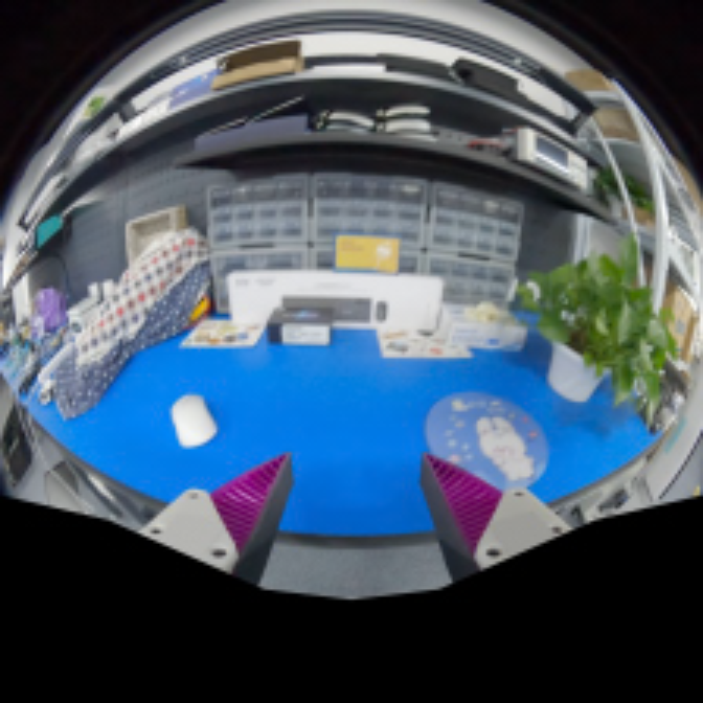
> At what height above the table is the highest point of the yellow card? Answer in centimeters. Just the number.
21.9
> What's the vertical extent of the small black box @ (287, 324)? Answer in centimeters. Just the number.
5.2
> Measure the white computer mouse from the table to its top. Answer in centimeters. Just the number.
3.4
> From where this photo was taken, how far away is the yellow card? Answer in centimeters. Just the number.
59.2
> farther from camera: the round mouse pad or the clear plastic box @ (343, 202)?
clear plastic box
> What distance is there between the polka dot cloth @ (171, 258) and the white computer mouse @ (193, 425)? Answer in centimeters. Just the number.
50.4
